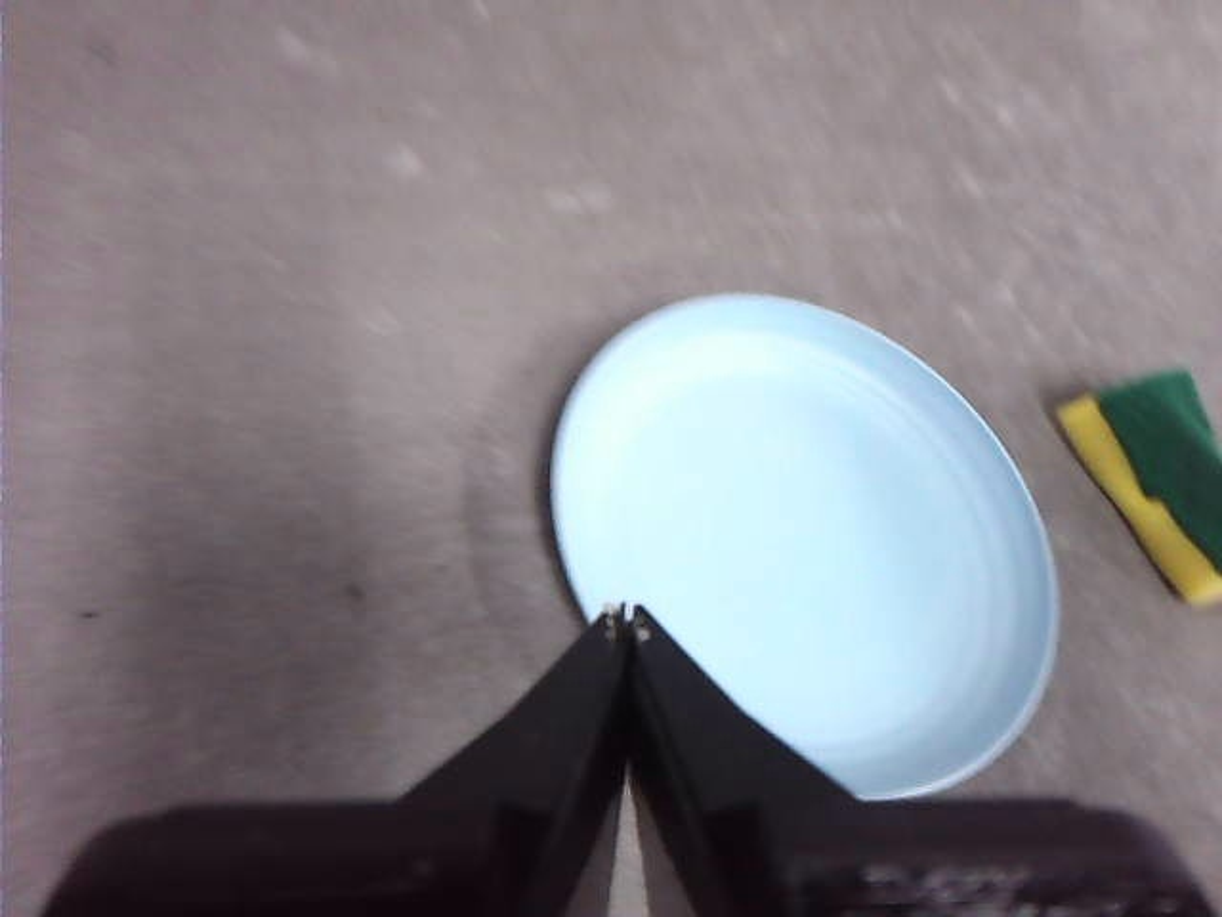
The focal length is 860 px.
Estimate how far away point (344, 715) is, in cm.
26.3
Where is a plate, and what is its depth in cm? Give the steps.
Location: (770, 478)
Edges: (581, 374), (1045, 680)
Size in pixels = sqrt((1045 - 581)^2 + (680 - 374)^2) = 556 px
Real size: about 21.0 cm
Distance from the camera = focal length * real size / size in pixels = 860 * 21.0 / 556 = 32.5 cm
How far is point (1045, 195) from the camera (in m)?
0.525
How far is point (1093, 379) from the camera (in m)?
0.453
